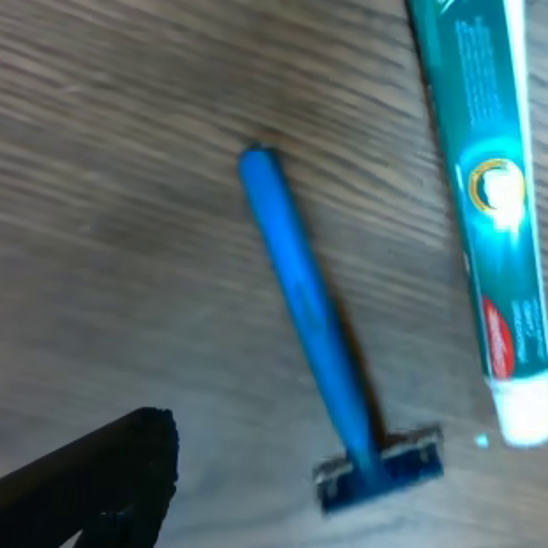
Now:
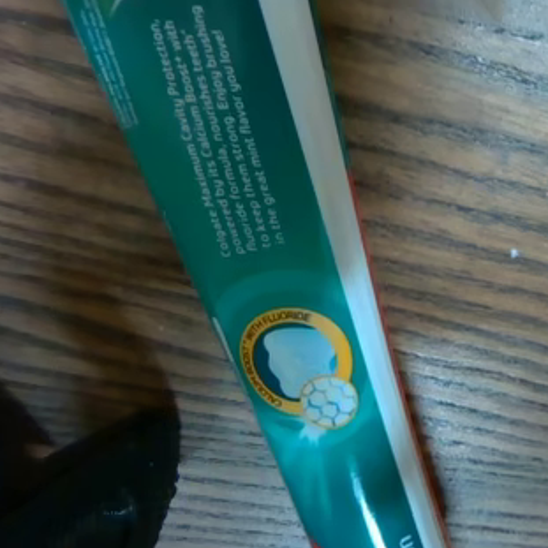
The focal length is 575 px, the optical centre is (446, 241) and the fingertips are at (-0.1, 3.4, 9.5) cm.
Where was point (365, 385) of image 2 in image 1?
[527, 205]
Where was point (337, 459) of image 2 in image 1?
[509, 240]
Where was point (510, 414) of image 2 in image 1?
out of view
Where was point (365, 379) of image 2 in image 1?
[527, 203]
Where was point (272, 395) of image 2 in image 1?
[482, 205]
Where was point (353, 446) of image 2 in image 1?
[518, 235]
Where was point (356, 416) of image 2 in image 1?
[521, 221]
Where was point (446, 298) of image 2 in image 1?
out of view
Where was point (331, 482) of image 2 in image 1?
[504, 252]
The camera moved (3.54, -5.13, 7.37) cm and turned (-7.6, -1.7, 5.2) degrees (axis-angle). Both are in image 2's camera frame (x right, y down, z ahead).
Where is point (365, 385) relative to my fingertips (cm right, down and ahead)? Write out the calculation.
Match in image 1: (527, 205)
Lens distortion: small
With the camera's turn undone = (527, 205) rotated by (7.6, 1.7, -5.2) degrees = (539, 119)
Shift in y = 119 − 385 = -266 px
Pixels from centre = 119 − 241 = -122 px
Depth = (focal length × move down − pixels from centre × move ahead) ÷ shift = (575 × (-5.13) − (-122) × 7.37) ÷ (-266) = (-2949.75 − (-899.14)) ÷ (-266) = -2050.61 ÷ (-266) = 7.7 cm
Right of the camera = (x − centre x) × depth ÷ focal length = (365 − 446) × 7.7 ÷ 575 = -1.1 cm
Down from the camera = (y − centre y) × depth ÷ focal length = (385 − 241) × 7.7 ÷ 575 = 1.9 cm
Offset = (right, down, depth) − fingertips = (-1.1, 1.9, 7.7) − (-0.1, 3.4, 9.5) = (-1.0, -1.5, -1.8) cm
Between the fingers? no
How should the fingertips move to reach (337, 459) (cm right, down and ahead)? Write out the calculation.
Match in image 1: (509, 240)
Lens distortion: small
With the camera's turn undone = (509, 240) rotated by (7.6, 1.7, -5.2) degrees = (523, 157)
Shift in y = 157 − 459 = -302 px
Pixels from centre = 157 − 241 = -84 px
Depth = (focal length × move down − pixels from centre × move ahead) ÷ shift = (575 × (-5.13) − (-84) × 7.37) ÷ (-302) = (-2949.75 − (-619.08)) ÷ (-302) = -2330.67 ÷ (-302) = 7.7 cm
Right of the camera = (x − centre x) × depth ÷ focal length = (337 − 446) × 7.7 ÷ 575 = -1.5 cm
Down from the camera = (y − centre y) × depth ÷ focal length = (459 − 241) × 7.7 ÷ 575 = 2.9 cm
Offset = (right, down, depth) − fingertips = (-1.5, 2.9, 7.7) − (-0.1, 3.4, 9.5) = (-1.4, -0.5, -1.8) cm
Between the fingers? maybe
